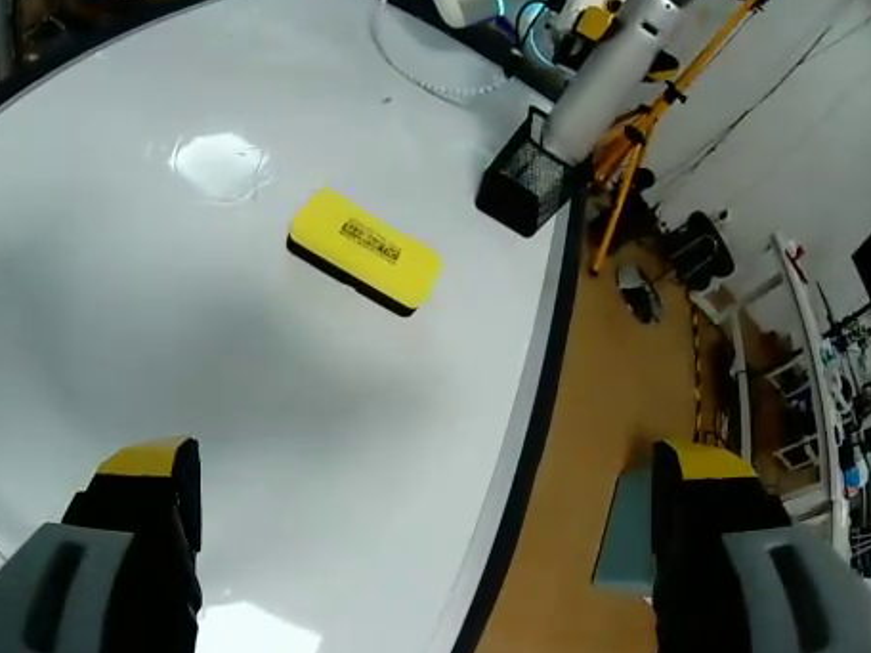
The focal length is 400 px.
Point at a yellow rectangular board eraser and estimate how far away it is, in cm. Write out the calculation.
Pixel: (392, 268)
Edges: (298, 212), (431, 291)
Span in the image = √((431 - 298)² + (291 - 212)²) = 155 px
True span ≈ 11.0 cm
Distance = focal length × true span / span in the image = 400 × 11.0 / 155 = 28.4 cm
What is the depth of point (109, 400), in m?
0.172
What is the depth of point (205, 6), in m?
0.410
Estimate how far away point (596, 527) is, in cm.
109.1
